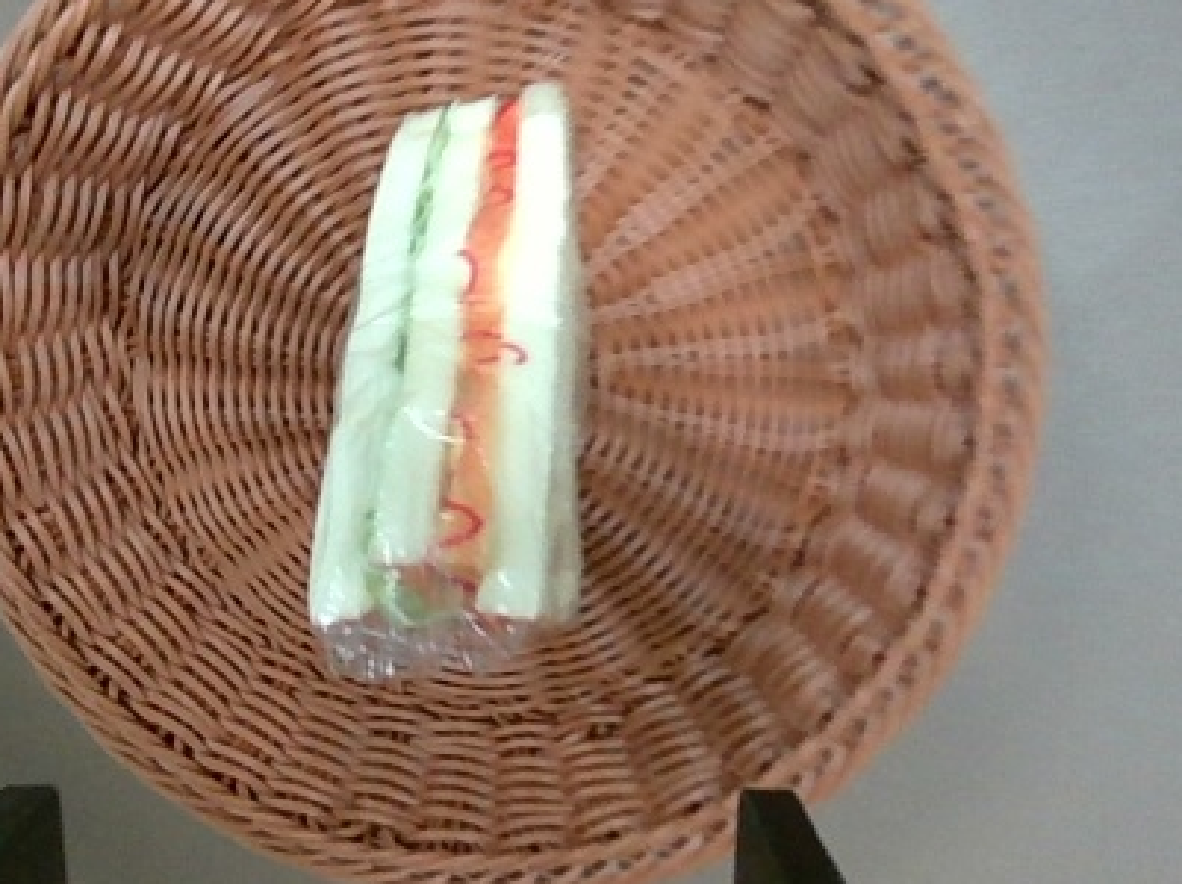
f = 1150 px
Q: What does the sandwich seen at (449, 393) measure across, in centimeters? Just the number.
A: 5.3
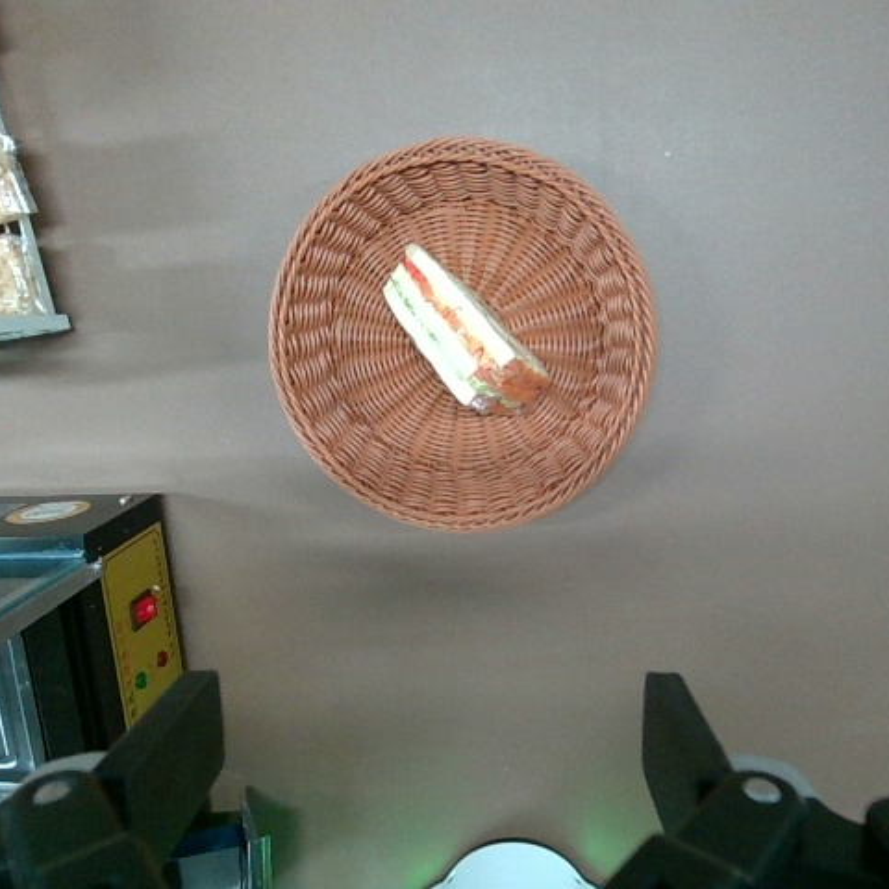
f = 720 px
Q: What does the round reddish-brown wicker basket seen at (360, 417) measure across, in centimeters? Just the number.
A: 29.0
